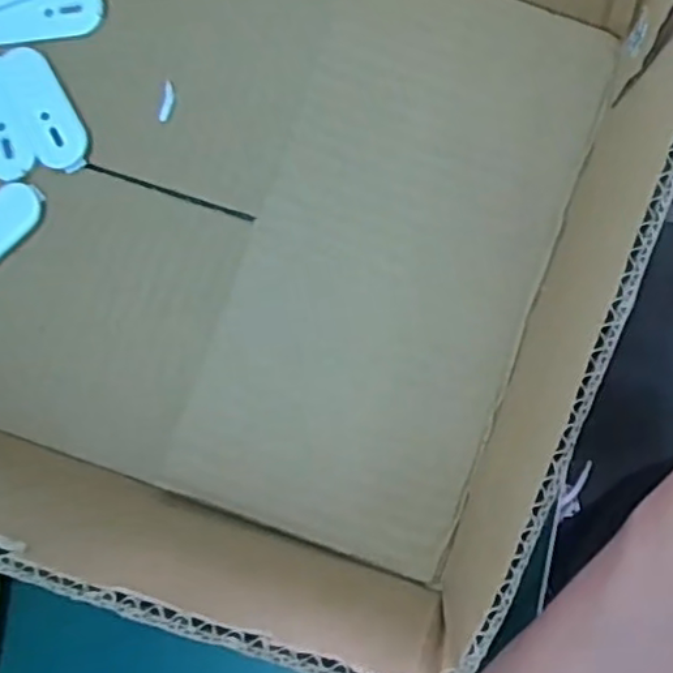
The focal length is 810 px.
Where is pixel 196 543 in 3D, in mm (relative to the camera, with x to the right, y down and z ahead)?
(-40, 61, 247)

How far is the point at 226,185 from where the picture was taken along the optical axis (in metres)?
0.288

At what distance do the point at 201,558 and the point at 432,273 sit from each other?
4.45 inches

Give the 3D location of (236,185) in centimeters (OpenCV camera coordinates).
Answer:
(-3.4, -5.3, 28.6)

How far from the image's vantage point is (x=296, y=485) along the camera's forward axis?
10.54 inches

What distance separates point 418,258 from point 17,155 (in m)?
0.155

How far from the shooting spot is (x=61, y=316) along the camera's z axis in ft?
0.981

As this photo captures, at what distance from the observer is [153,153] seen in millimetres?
301

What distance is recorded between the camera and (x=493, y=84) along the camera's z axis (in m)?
0.266

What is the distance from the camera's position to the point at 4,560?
202mm

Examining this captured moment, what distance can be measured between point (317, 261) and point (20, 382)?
117 millimetres

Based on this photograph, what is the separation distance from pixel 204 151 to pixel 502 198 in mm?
107

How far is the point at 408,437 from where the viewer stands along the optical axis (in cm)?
26.6

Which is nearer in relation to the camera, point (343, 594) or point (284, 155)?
point (343, 594)

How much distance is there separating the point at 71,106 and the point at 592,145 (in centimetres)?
19.0

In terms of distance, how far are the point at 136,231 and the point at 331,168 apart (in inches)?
3.01

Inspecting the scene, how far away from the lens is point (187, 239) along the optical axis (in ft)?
0.949

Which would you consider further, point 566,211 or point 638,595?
point 566,211

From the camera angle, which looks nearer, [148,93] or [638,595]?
[638,595]

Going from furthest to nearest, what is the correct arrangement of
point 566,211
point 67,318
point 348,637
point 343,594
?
1. point 67,318
2. point 566,211
3. point 343,594
4. point 348,637

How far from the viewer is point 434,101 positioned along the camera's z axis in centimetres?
26.8

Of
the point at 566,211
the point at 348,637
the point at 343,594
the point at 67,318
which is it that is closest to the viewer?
the point at 348,637

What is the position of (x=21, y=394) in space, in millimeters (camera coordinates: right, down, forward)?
(-110, 20, 303)
